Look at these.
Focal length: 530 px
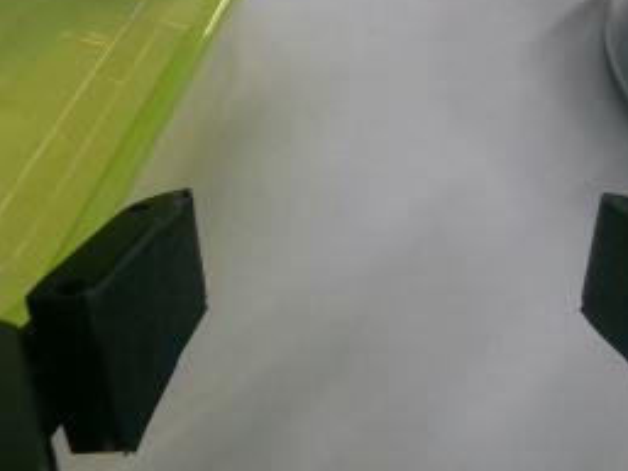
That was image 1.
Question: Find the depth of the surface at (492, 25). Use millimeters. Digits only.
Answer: 210

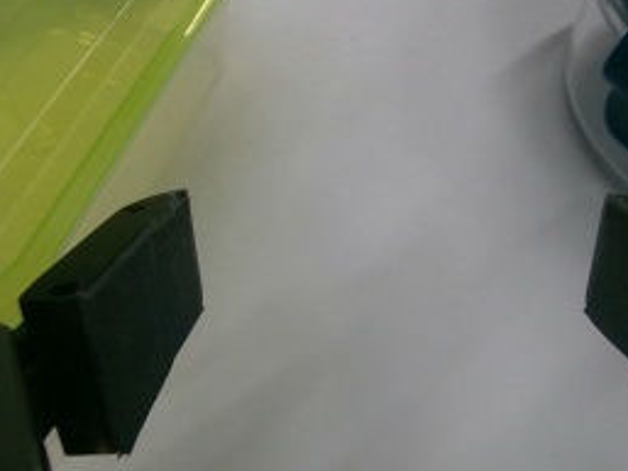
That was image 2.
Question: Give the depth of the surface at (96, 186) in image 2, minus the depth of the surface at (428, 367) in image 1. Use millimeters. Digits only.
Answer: -21

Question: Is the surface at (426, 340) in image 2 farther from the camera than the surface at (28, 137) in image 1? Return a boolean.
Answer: false

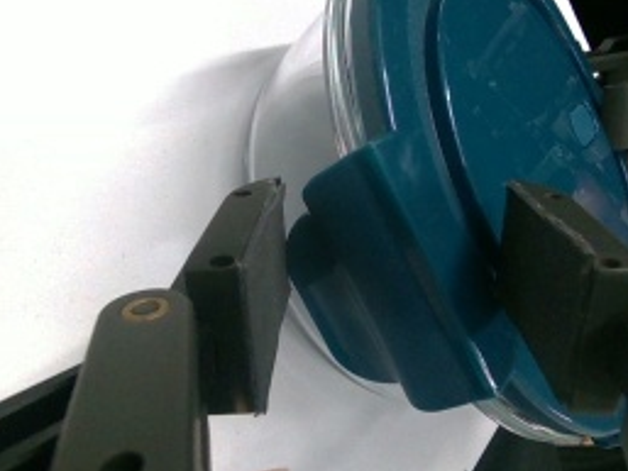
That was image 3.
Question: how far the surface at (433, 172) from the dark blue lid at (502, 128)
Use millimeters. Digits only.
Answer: 34

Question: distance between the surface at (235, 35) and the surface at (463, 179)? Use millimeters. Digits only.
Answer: 107

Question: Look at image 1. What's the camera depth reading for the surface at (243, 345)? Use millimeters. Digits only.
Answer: 151

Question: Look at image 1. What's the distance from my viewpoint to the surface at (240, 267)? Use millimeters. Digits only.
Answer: 162

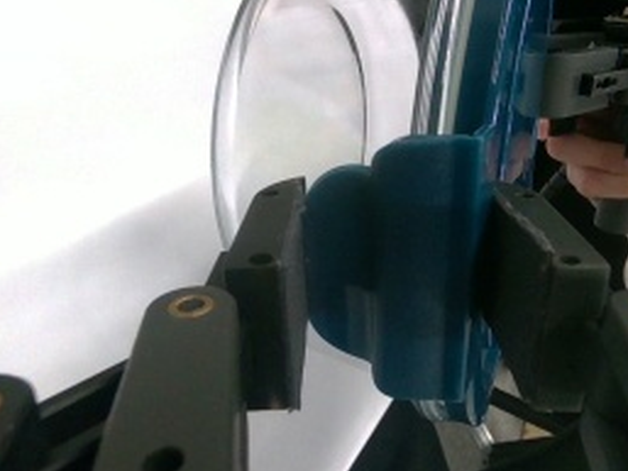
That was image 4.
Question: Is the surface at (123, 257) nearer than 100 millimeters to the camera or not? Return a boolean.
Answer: false

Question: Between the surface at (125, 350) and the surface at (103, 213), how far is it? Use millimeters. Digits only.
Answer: 52

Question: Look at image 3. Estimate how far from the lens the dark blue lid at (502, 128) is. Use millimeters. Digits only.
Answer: 112

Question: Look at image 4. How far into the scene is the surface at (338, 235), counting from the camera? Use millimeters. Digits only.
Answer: 111

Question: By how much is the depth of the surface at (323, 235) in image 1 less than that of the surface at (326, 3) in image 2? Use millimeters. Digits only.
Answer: 58

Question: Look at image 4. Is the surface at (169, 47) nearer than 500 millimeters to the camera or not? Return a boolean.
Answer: true

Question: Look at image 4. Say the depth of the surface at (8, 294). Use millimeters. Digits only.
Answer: 171

